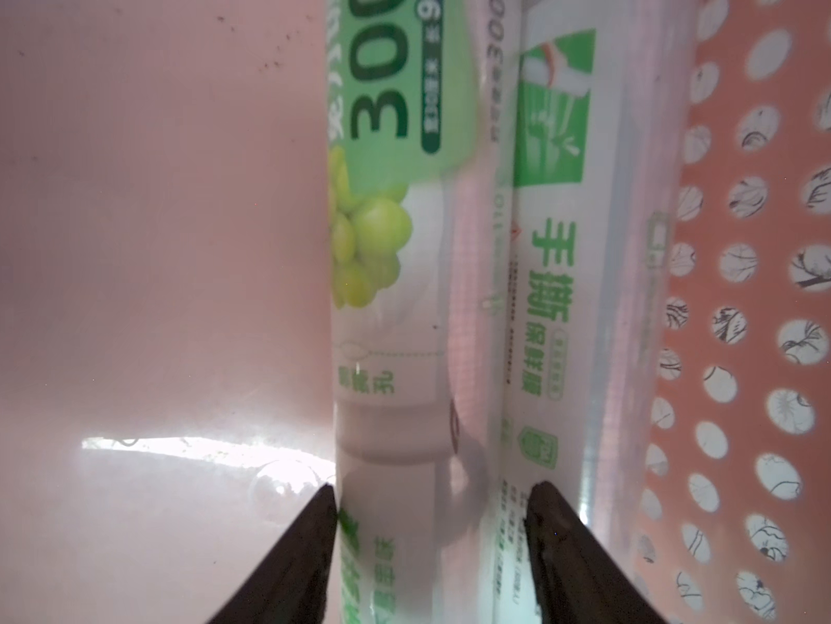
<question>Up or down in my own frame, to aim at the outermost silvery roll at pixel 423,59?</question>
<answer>up</answer>
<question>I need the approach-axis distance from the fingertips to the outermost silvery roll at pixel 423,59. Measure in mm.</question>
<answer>roughly 19 millimetres</answer>
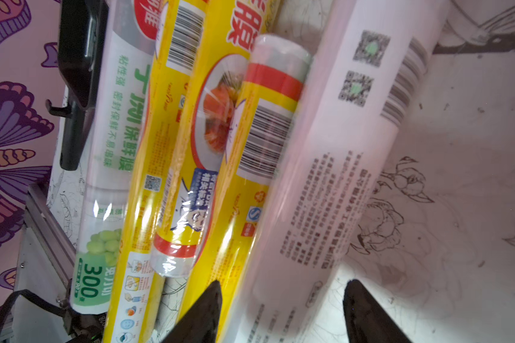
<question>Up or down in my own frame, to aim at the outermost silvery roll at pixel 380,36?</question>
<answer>up</answer>
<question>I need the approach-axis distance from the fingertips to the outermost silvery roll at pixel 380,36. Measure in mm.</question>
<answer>roughly 23 millimetres</answer>
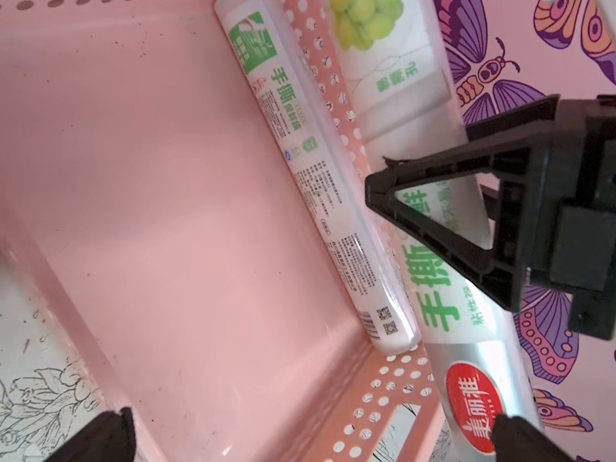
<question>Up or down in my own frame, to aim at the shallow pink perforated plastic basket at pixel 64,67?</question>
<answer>up</answer>
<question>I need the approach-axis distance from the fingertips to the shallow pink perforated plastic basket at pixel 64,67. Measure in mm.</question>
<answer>roughly 165 millimetres</answer>
